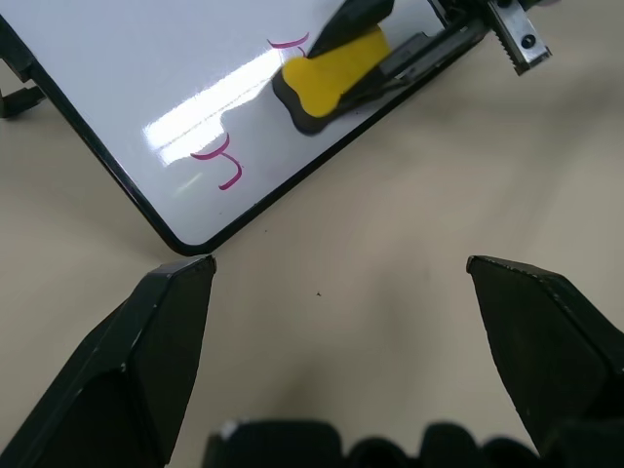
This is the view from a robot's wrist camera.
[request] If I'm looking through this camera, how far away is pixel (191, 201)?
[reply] 6.3 inches.
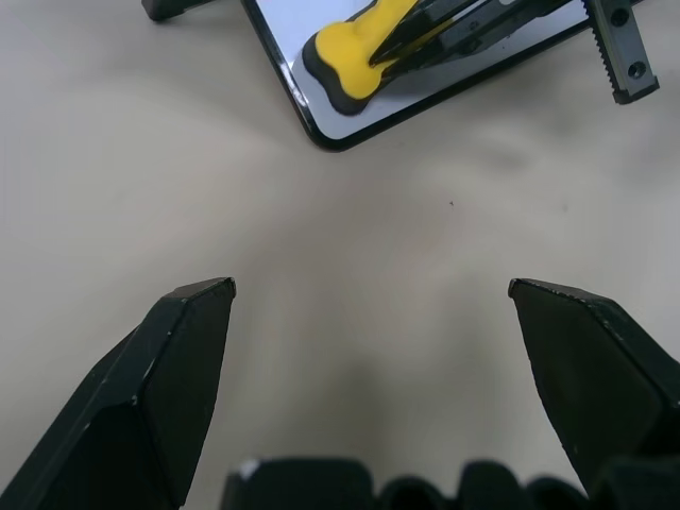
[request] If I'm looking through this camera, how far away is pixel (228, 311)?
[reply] 3.9 inches.
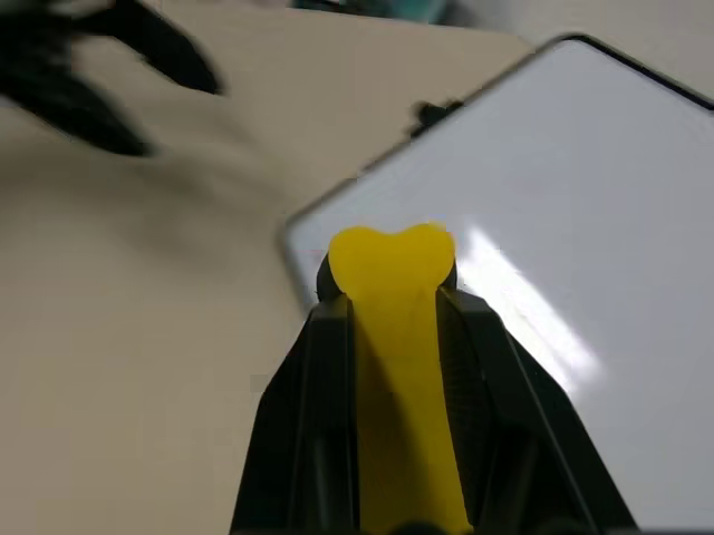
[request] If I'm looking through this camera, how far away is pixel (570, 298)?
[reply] 6.4 inches.
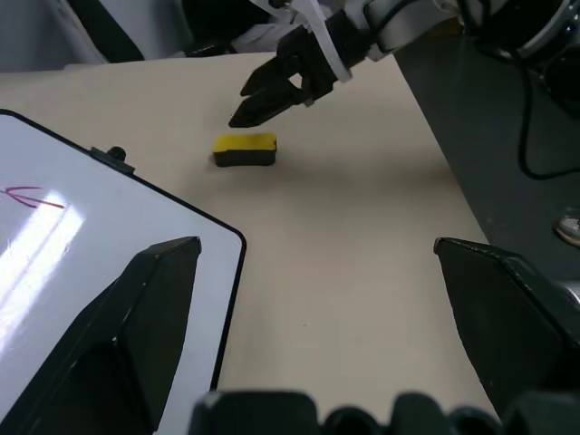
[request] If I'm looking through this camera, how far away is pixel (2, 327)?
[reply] 6.5 inches.
